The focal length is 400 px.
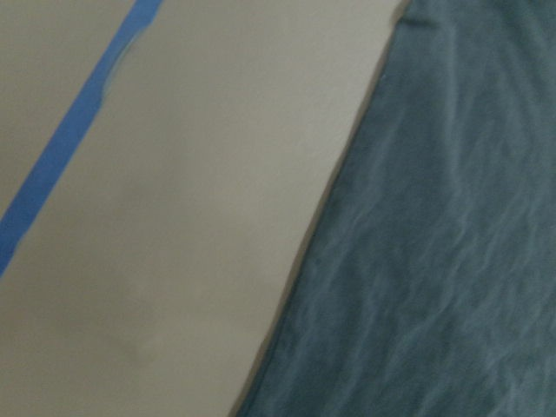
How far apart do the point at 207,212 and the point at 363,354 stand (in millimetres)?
112

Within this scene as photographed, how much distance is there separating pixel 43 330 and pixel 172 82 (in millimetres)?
120

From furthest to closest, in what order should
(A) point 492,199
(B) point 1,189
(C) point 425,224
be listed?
(A) point 492,199, (C) point 425,224, (B) point 1,189

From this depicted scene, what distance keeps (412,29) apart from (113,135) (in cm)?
18.9

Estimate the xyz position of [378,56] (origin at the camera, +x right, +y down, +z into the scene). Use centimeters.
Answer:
(5.9, -9.0, 23.7)

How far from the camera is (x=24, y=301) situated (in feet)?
0.522

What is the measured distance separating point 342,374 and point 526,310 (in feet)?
0.491

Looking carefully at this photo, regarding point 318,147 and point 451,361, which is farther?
point 451,361

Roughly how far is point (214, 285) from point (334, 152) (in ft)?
0.314

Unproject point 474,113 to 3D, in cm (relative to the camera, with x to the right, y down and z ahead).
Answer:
(13.1, -6.5, 27.0)

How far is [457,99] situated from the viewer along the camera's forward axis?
26.2cm

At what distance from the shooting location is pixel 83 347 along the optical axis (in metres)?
0.167

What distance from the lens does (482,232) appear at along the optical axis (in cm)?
26.2

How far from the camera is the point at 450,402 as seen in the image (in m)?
0.240

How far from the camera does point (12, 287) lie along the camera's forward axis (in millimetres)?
158

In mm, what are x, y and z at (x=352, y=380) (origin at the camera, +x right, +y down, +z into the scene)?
(39, 89, 212)

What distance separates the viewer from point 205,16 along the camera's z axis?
19.6 centimetres

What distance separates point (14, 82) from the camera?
0.528ft

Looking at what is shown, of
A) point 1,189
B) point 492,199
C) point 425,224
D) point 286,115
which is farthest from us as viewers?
point 492,199

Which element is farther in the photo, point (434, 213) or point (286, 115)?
point (434, 213)

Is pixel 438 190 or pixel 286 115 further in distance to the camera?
pixel 438 190

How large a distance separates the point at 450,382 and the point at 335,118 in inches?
6.68

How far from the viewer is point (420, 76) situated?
24.9cm
